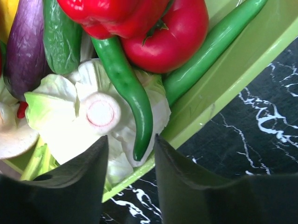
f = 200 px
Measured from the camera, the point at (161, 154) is 0.11 m away.
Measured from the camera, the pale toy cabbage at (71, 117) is 0.16 m away.
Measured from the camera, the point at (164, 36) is 0.16 m away.
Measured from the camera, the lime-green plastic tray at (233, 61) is 0.17 m away.
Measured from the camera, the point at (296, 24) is 0.13 m away.
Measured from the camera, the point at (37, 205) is 0.04 m away.
